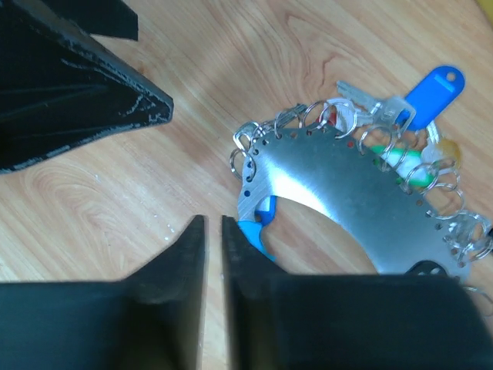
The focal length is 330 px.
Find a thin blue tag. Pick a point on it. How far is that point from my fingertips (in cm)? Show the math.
Where the fingertips would meet: pixel (203, 223), depth ≈ 14.9 cm
Thin blue tag: pixel (441, 88), depth ≈ 20.8 cm
Forward = object depth - fingertip depth = 20.8 - 14.9 = 5.9 cm
Right of the fingertips ≈ 14.9 cm
Down from the fingertips ≈ -7.8 cm
Straight-line distance = sqrt(forward^2 + right^2 + down^2) = sqrt(5.9^2 + 14.9^2 + (-7.8)^2) = 17.8 cm
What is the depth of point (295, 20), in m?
0.223
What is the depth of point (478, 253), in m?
0.211
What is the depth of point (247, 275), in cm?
8.0
